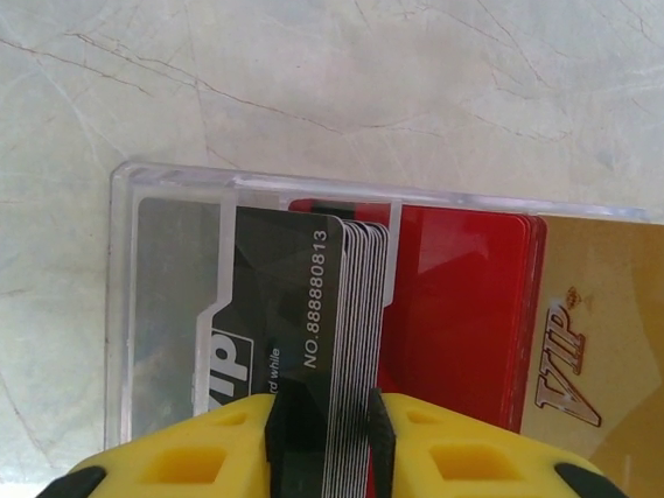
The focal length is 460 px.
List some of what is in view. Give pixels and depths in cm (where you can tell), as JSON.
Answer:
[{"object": "tan card", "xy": [617, 314]}, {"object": "black card", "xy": [285, 301], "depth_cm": 8.4}, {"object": "clear tray", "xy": [125, 314]}, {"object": "red card", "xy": [455, 301], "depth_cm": 9.7}]

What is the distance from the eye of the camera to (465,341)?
9.8 cm

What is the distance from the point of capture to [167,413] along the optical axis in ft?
0.408

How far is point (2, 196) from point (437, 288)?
0.101 m

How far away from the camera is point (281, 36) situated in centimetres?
12.9

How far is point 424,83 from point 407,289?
8.7cm

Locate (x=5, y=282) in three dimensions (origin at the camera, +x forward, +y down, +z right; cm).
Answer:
(10.6, 0.8, -7.8)

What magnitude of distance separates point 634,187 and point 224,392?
214mm

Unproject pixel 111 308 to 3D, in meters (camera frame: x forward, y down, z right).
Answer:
(0.118, 0.016, -0.058)

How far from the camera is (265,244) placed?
0.084 metres

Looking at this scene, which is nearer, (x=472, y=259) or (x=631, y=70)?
(x=472, y=259)

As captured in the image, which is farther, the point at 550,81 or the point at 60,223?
the point at 550,81

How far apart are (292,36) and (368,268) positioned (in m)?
0.082

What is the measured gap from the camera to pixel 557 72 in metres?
0.183

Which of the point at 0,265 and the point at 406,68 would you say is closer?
the point at 0,265

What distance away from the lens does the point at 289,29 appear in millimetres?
130

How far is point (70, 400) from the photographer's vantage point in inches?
4.58

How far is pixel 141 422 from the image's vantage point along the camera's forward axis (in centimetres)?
12.4
